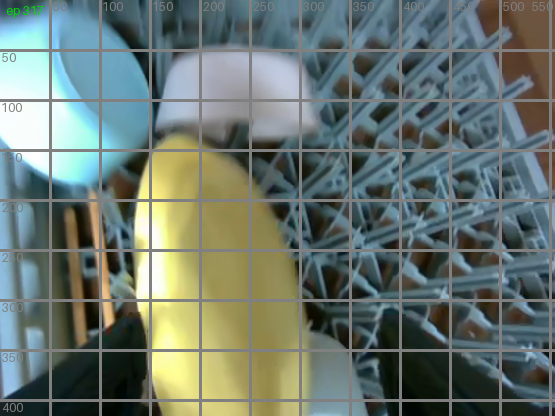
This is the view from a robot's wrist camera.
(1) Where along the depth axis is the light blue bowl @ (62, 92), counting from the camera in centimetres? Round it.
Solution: approx. 20 cm
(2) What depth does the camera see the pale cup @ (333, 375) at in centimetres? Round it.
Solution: approx. 25 cm
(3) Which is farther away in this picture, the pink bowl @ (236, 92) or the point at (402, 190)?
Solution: the point at (402, 190)
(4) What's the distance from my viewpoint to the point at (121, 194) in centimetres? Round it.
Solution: approx. 29 cm
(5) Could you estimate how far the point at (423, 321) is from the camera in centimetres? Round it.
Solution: approx. 34 cm
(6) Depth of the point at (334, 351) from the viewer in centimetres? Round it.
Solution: approx. 27 cm
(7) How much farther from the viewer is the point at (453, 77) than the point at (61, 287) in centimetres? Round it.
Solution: approx. 16 cm
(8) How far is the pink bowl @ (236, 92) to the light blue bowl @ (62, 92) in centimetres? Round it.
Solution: approx. 11 cm
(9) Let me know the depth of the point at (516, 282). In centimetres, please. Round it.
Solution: approx. 39 cm
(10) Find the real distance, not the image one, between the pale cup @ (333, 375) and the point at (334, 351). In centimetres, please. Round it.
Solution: approx. 2 cm
